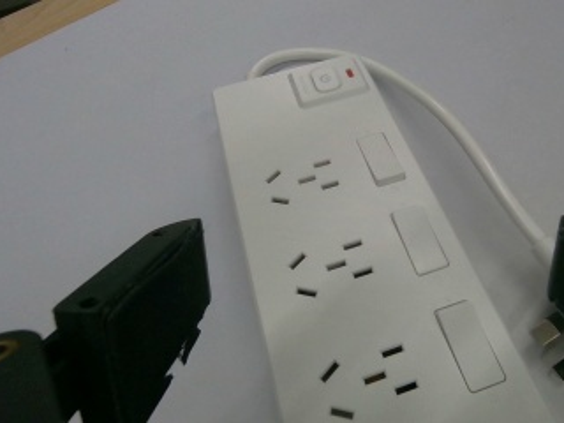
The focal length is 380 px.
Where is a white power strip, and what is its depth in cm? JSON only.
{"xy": [392, 349], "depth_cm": 13.7}
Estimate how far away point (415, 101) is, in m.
0.23
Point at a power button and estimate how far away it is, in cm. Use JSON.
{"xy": [326, 81], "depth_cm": 20.4}
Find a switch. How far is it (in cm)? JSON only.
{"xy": [425, 251], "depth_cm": 15.5}
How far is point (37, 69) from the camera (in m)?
0.26
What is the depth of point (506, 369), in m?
0.13
